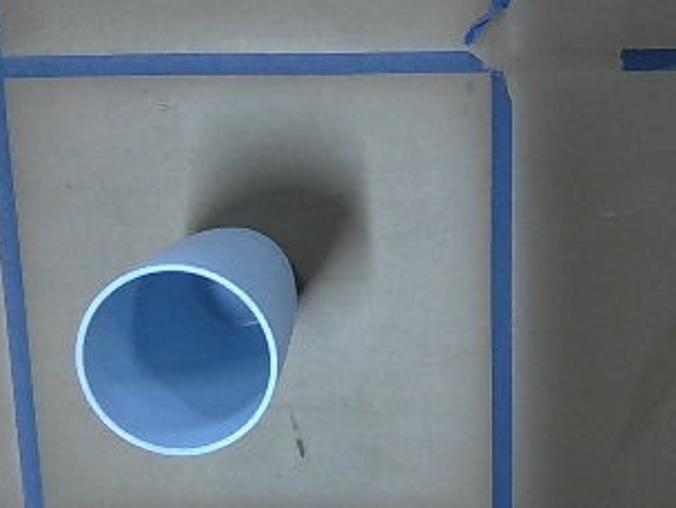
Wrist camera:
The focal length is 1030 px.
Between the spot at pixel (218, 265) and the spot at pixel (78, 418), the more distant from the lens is the spot at pixel (78, 418).
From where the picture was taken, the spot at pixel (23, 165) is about 20.2 inches away.
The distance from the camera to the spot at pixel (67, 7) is 19.2 inches.
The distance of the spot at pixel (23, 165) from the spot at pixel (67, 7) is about 3.1 inches.
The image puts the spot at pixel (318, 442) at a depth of 21.1 inches.
